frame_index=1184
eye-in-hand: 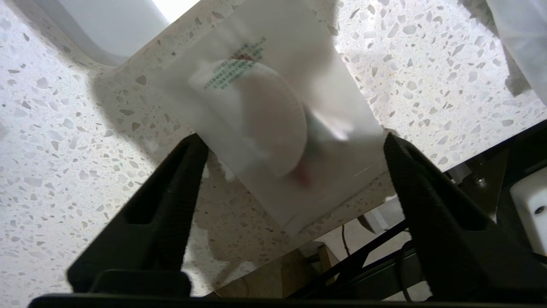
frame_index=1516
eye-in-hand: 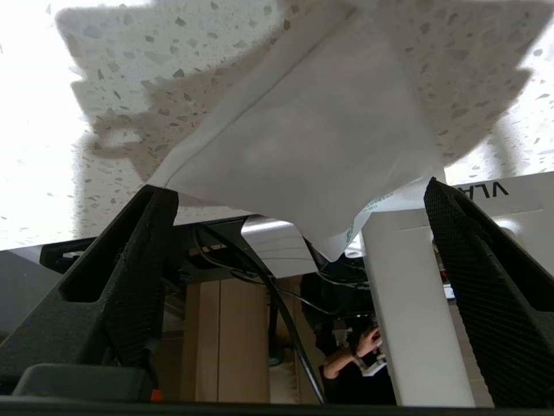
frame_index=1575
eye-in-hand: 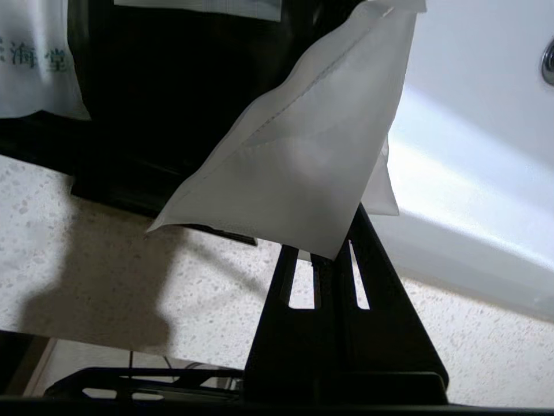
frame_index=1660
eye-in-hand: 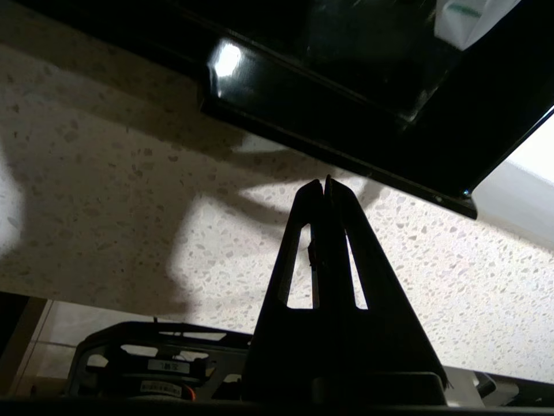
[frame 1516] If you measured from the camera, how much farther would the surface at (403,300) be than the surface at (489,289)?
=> about 0.161 m
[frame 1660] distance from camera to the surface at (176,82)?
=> about 0.126 m
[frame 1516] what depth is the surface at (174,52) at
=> about 0.093 m
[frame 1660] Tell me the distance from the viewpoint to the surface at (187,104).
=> about 0.132 m
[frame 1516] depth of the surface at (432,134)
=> about 0.123 m
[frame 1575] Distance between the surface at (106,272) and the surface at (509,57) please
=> about 0.413 m
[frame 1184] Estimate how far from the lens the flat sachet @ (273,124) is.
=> about 0.128 m
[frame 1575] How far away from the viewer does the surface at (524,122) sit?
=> about 0.404 m
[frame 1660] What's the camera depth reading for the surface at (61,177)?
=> about 0.144 m
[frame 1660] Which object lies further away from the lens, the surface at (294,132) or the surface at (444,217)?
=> the surface at (444,217)
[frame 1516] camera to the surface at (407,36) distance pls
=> about 0.092 m
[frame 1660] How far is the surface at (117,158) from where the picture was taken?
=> about 0.142 m
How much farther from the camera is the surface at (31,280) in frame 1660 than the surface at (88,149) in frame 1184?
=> 0.050 m
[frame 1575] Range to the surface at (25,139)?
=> about 0.165 m
